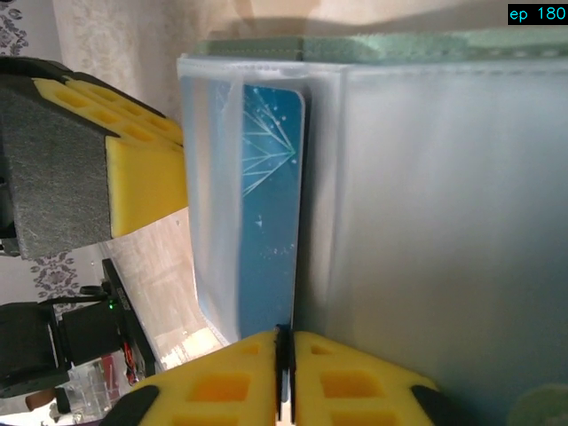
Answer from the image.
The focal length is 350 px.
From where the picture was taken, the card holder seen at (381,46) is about 65 mm away.
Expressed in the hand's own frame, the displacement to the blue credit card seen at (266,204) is 5 mm to the left, 38 mm up and 10 mm forward.
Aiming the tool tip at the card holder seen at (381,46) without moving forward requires 18 mm to the right and 73 mm up.
